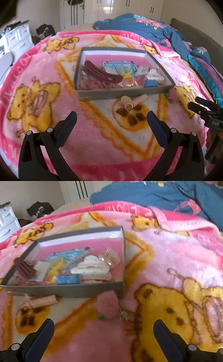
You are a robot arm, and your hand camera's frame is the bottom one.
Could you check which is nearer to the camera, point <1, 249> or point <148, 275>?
point <148, 275>
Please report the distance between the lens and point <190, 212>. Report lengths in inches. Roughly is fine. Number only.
18
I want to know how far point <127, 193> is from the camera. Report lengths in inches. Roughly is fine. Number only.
19
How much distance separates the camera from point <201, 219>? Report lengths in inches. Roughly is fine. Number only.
14
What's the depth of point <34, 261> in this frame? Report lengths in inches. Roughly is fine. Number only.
14
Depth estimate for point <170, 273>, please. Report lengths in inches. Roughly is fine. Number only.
9
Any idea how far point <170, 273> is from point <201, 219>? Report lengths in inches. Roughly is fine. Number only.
13
